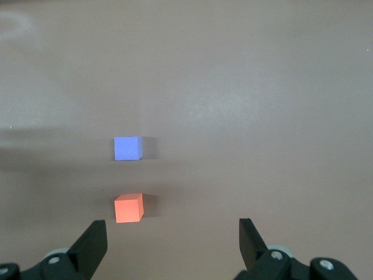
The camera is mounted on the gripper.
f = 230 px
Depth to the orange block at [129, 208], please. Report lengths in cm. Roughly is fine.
The orange block at [129, 208] sits about 59 cm away.

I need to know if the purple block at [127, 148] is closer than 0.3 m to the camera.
no

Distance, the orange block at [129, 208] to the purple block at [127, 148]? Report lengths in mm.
approx 159 mm

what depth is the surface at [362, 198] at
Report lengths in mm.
About 652 mm from the camera.

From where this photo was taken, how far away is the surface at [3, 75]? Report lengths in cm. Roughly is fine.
63 cm from the camera.

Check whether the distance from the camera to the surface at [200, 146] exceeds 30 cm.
yes

